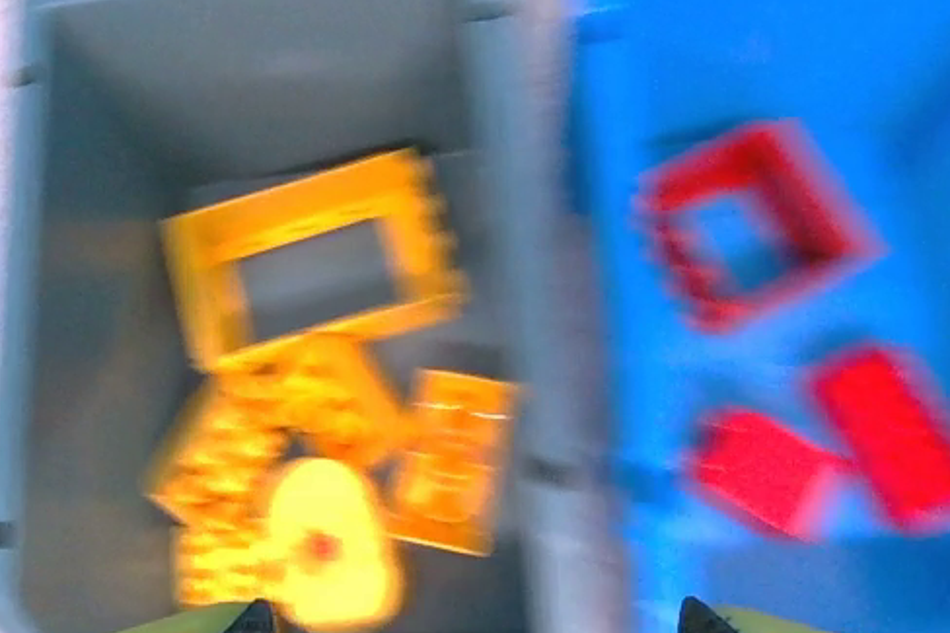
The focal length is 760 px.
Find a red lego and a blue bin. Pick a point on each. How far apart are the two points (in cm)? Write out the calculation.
Red lego: at (771, 478), depth ≈ 25.8 cm
Blue bin: at (910, 26), depth ≈ 26.2 cm
Gap across the image ≈ 16.5 cm
Depth gap = 26.2 - 25.8 = 0.4 cm
Straight-line distance = sqrt(gap across the image^2 + depth gap^2) = sqrt(16.5^2 + 0.4^2) = 16.5 cm
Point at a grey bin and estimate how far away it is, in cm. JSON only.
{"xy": [180, 88], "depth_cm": 27.2}
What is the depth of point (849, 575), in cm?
27.8
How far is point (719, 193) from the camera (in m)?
0.318
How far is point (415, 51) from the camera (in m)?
0.269
